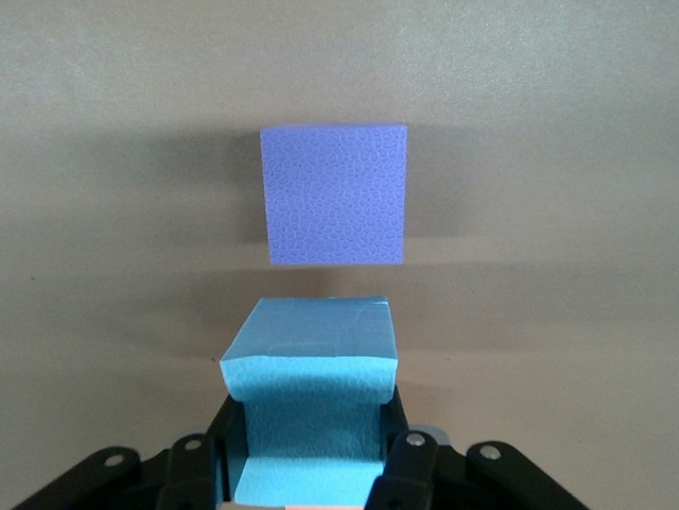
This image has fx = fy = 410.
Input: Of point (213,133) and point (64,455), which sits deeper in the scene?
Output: point (64,455)
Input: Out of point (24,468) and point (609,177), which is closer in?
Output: point (609,177)
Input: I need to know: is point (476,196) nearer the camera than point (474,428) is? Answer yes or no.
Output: Yes.
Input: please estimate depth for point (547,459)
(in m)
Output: 0.296
